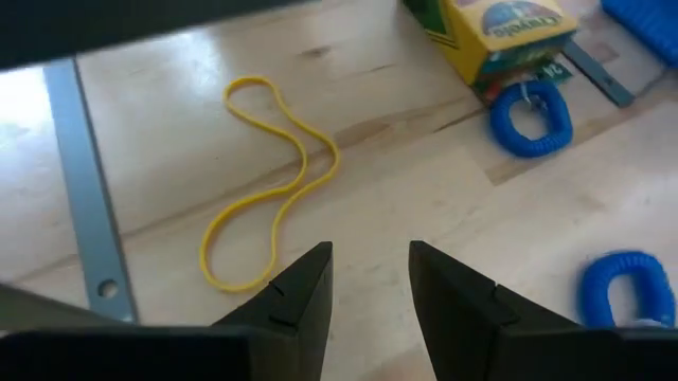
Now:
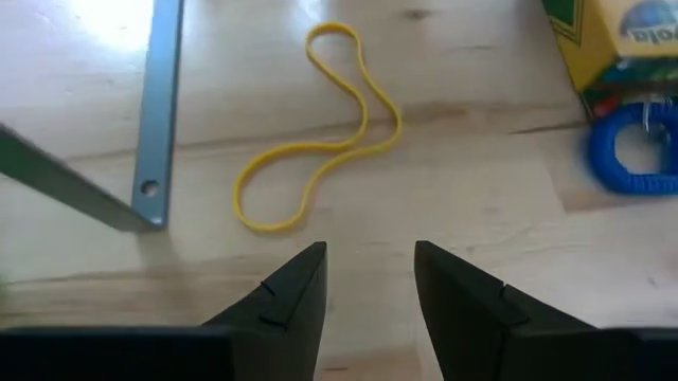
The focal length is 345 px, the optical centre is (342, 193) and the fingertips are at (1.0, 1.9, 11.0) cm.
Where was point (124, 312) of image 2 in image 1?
out of view
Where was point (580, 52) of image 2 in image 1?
[460, 54]
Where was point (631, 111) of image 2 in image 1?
[513, 91]
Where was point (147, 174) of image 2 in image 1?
[100, 275]
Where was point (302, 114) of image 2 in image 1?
[243, 168]
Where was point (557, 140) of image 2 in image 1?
[467, 128]
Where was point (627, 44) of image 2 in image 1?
[492, 41]
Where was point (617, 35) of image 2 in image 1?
[482, 35]
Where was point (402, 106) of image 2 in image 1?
[333, 135]
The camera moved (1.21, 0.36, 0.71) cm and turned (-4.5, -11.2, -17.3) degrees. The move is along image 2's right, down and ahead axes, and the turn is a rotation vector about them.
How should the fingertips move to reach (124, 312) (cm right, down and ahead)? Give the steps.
Same point in image 1: out of view, so can't triangulate
Estimated depth ~ 13.5 cm
Right of the camera = (x - centre x) * depth / focal length = (124 - 342) * 13.5 / 345 = -8.5 cm
Down from the camera = (y - centre y) * depth / focal length = (312 - 193) * 13.5 / 345 = 4.7 cm
From the fingertips = (right, down, depth) - fingertips = (-8.5, 4.7, 13.5) - (1.0, 1.9, 11.0) = (-9.5, 2.8, 2.5) cm
Between the fingers? no
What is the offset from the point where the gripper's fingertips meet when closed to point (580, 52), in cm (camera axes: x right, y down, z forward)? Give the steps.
Same point in image 1: (460, 54)
Lens distortion: small
Corrected for the turn = (460, 54) rotated by (4.5, 11.2, 17.3) degrees = (594, 64)
Shift in x = 594 - 580 = 14 px
Pixels from centre = 594 - 342 = 252 px
Depth = (focal length * move right - pixels from centre * move ahead) / shift = (345 * 1.21 - 252 * 0.71) / 14 = (417.45 - 178.92) / 14 = 238.53 / 14 = 17.0 cm
Right of the camera ~ 11.9 cm
Down from the camera ~ -7.1 cm
From the fingertips = (right, down, depth) - fingertips = (11.9, -7.1, 17.0) - (1.0, 1.9, 11.0) = (10.9, -9.0, 6.0) cm
Between the fingers? no
